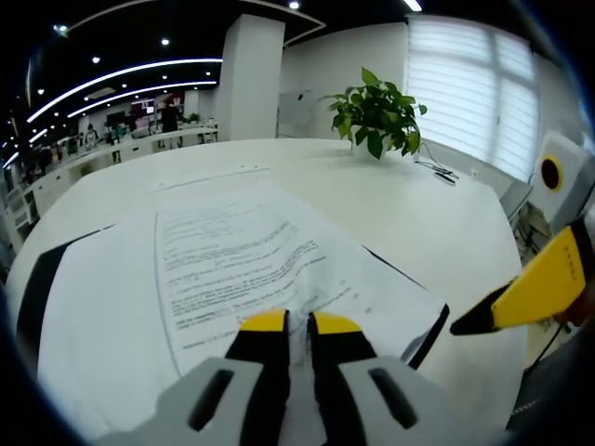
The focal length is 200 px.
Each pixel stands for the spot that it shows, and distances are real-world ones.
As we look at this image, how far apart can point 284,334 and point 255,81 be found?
2.936 meters

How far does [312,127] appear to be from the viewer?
2.898 meters

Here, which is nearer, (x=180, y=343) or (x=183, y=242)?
(x=180, y=343)

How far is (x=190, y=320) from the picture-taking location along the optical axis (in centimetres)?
10.2

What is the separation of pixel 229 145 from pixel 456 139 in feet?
7.061

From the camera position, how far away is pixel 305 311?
12.0cm

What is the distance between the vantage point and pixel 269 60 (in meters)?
2.058

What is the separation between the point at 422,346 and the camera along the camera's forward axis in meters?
0.101

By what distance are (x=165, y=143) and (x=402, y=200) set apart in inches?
187.94

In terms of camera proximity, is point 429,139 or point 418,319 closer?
point 418,319

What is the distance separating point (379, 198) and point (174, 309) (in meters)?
0.356

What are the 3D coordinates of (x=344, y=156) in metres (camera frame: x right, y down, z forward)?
(0.171, -0.253, 0.706)

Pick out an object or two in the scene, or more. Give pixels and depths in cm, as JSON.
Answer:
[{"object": "paper", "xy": [297, 323], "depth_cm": 11.2}]

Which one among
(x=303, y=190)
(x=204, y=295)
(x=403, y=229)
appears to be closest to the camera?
(x=204, y=295)

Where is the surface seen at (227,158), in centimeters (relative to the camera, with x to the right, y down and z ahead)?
(-21.9, -19.4, 54.2)

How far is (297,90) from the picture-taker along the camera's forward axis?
2.997 meters

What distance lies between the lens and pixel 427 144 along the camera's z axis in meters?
1.727

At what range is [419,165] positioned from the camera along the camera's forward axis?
84.0 cm
